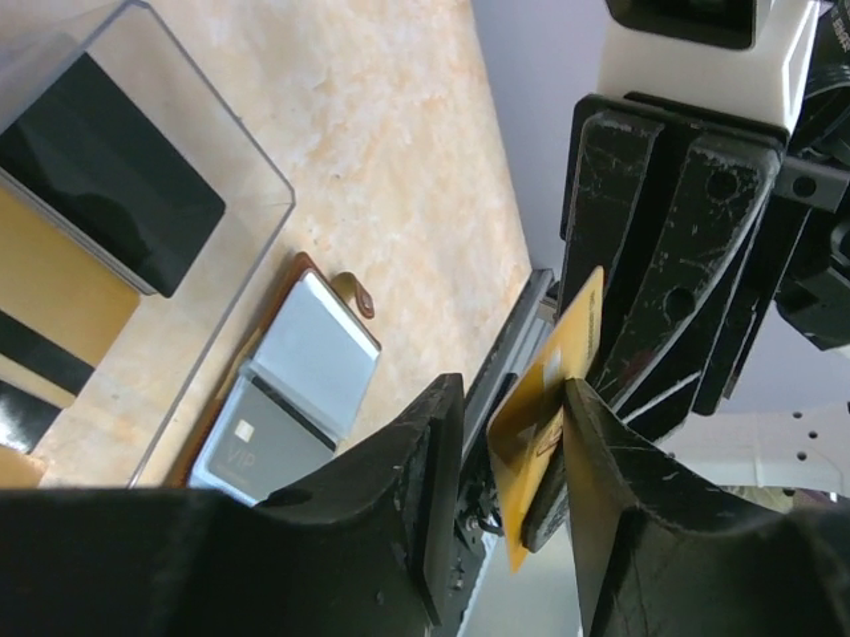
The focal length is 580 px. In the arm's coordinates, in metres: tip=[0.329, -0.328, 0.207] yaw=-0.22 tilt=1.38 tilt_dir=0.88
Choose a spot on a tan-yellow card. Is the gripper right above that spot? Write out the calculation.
Tan-yellow card: pixel (525, 430)
Going straight down, the gripper lands at: (72, 404)
Gap right in the picture ~ -0.009 m (measured in the arm's xy plane; from this camera angle, the point appears right of the landing spot)
Gap up in the picture ~ -0.009 m
Picture right, in the arm's axes = (cos(yaw), sin(yaw)) = (cos(-0.22), sin(-0.22)) = (0.976, -0.218)
Picture up, in the arm's axes = (-sin(yaw), cos(yaw)) = (0.218, 0.976)
Move = gap right * picture right + gap up * picture up = -0.009 * (0.976, -0.218) + (-0.009) * (0.218, 0.976) = (-0.011, -0.007) m
Goal = tip + move = (0.329, -0.328) + (-0.011, -0.007) = (0.318, -0.335) m
Distance to move = sqrt((-0.011)**2 + (-0.007)**2) = 0.013 m
Lined up (within 0.02 m)? 0.013 < 0.02, so yes
